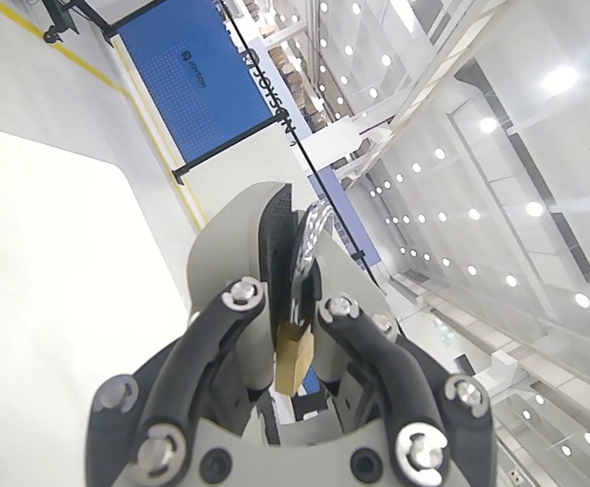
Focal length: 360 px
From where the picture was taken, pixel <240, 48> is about 3.15 m away.
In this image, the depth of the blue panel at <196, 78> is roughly 2.95 m.
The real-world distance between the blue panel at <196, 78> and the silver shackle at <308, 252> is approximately 3.27 m.
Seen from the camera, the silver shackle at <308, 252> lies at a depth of 0.12 m.
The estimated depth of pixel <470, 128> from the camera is 4.60 m.
